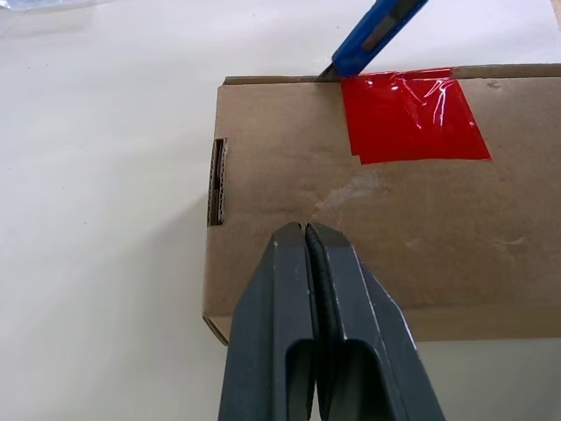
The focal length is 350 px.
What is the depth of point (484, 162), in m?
0.11
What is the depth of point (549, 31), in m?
0.21
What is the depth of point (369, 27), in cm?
11.4
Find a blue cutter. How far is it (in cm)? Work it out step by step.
Position in the image: (376, 32)
Edge pixels: (358, 23), (383, 47)
Apparent span = sqrt((383 - 358)^2 + (47 - 23)^2) = 35 px
True span ≈ 1.2 cm
Depth = focal length * true span / apparent span = 350 * 1.2 / 35 = 12.0 cm
